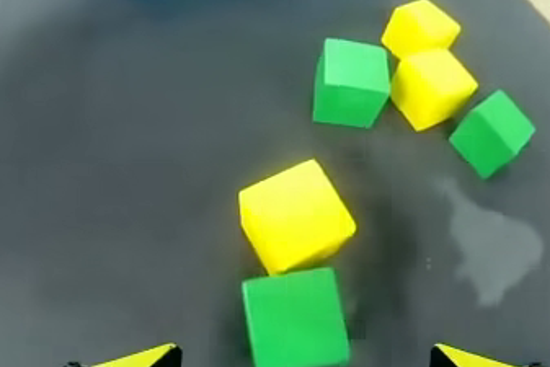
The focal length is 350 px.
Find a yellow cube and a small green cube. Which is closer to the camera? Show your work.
Yellow cube: pixel (297, 221), depth: about 10.3 cm
Small green cube: pixel (351, 79), depth: about 13.1 cm
Compare the depths: 10.3 < 13.1
Closer: yellow cube
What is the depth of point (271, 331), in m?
0.092
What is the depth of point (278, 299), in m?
0.095
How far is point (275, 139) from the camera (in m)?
0.144
